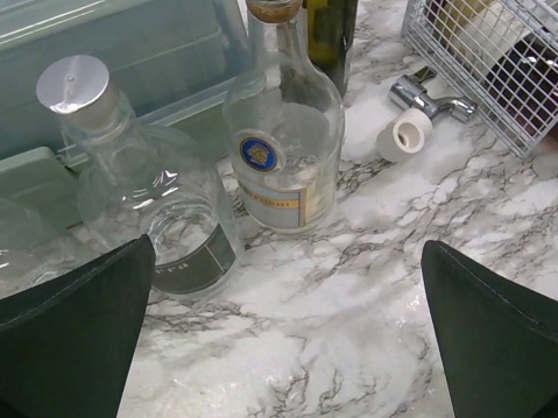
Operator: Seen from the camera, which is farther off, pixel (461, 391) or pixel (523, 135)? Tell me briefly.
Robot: The farther one is pixel (523, 135).
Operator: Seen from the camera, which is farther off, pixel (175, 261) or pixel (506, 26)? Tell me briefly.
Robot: The farther one is pixel (506, 26).
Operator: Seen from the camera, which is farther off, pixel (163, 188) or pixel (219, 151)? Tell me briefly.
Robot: The farther one is pixel (219, 151).
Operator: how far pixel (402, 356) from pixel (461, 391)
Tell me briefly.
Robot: Estimated: 11.1 in.
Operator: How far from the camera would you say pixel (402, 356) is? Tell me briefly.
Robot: I'd estimate 14.9 in.
